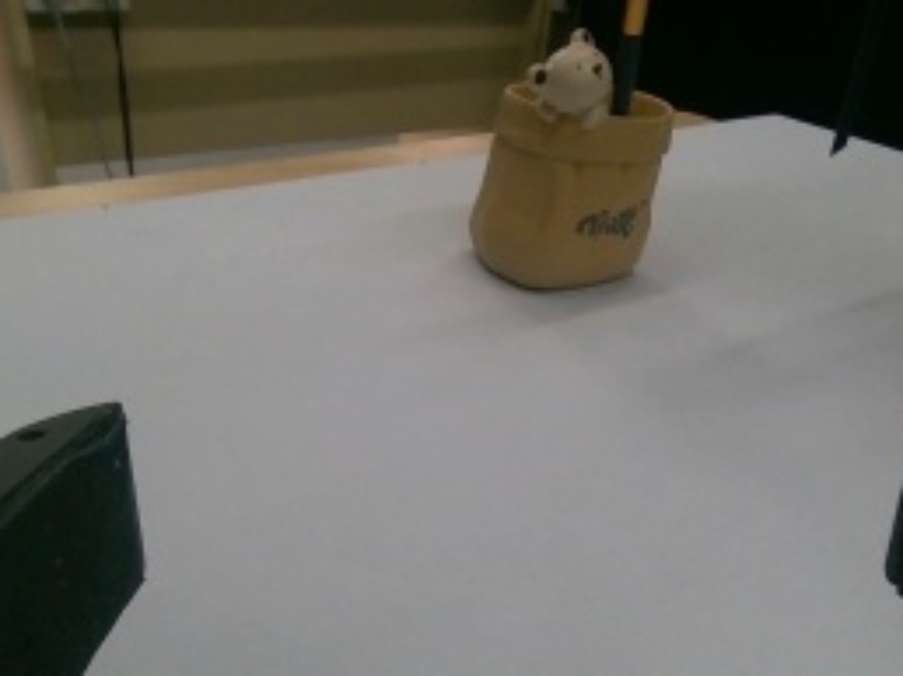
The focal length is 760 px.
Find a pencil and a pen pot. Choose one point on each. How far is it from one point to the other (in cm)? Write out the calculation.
Pencil: pixel (628, 71), depth: about 30.0 cm
Pen pot: pixel (561, 218), depth: about 32.7 cm
Gap in the image plane: about 5.6 cm
Depth gap = 32.7 - 30.0 = 2.7 cm
Distance = sqrt(gap in the image plane^2 + depth gap^2) = sqrt(5.6^2 + 2.7^2) = 6.2 cm
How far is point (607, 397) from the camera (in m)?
0.28
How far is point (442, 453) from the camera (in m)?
0.24
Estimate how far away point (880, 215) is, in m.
0.48
